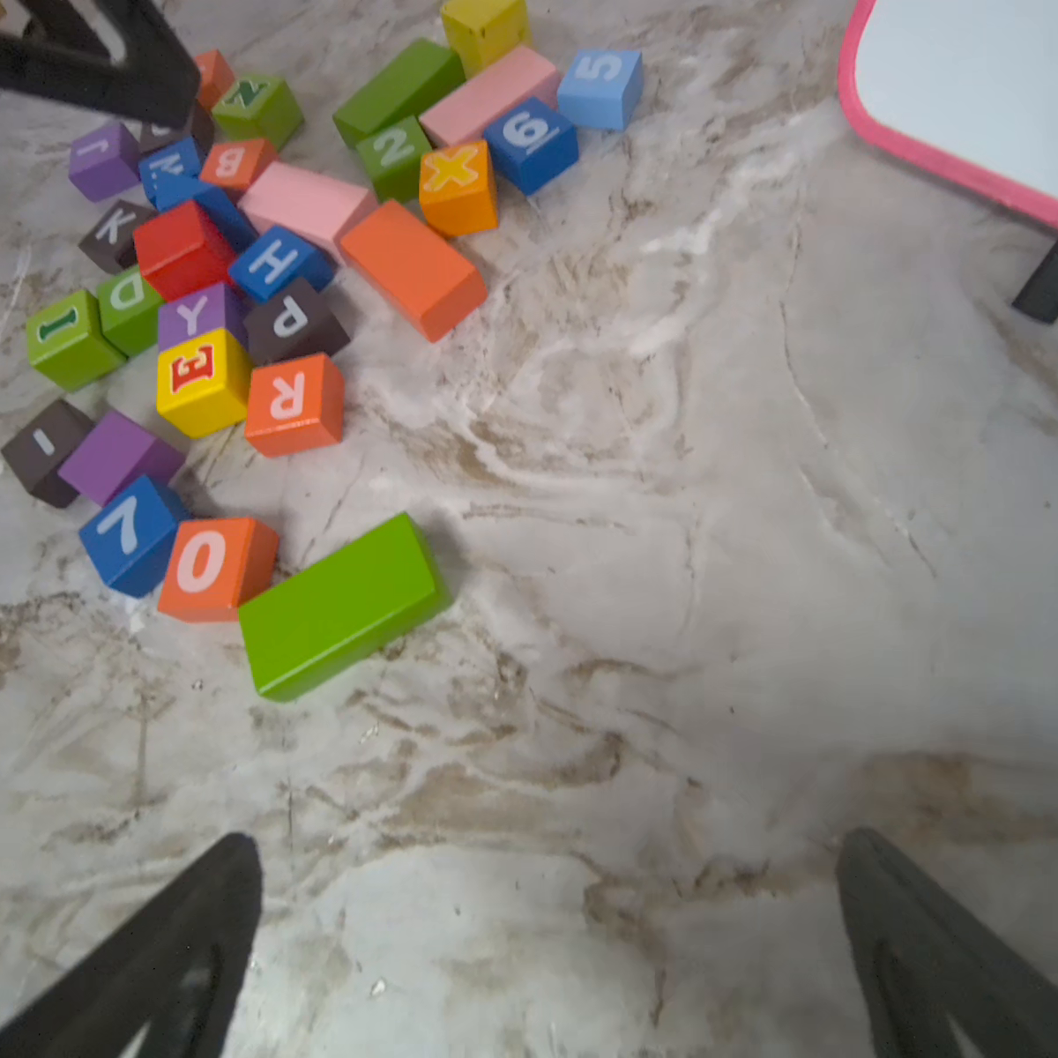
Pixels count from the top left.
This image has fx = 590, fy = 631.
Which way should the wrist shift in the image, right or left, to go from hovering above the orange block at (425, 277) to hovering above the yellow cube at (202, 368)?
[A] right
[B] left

B

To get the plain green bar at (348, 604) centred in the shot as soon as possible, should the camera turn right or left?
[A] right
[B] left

B

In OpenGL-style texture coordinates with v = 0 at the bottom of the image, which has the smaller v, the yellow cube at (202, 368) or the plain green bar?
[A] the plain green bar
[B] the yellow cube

A

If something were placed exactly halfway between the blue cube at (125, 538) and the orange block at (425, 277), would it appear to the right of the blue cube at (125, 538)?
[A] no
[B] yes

B

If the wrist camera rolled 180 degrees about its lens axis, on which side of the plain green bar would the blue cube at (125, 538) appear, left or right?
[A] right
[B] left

A

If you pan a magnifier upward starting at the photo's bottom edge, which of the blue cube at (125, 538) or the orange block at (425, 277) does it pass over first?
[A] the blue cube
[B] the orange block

A

